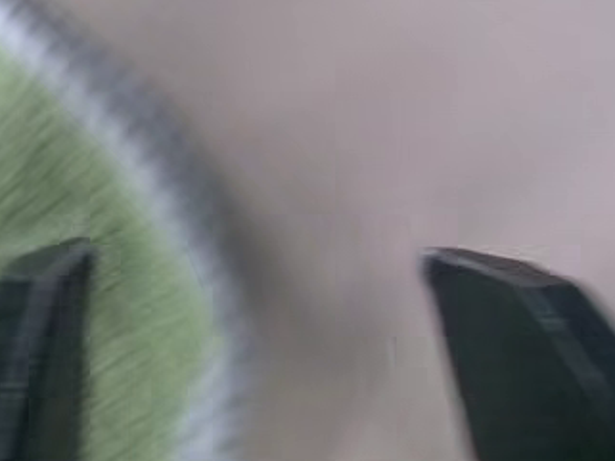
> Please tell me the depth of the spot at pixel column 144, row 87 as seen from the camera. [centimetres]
Roughly 17.0 cm.
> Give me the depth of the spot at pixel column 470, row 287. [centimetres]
The camera is 10.1 cm from the spot at pixel column 470, row 287.
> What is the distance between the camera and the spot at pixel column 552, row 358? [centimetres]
I'd estimate 7.9 cm.
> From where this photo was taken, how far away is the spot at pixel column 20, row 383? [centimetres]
I'd say 6.7 cm.
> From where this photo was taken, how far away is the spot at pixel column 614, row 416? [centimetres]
It's about 7.3 cm away.
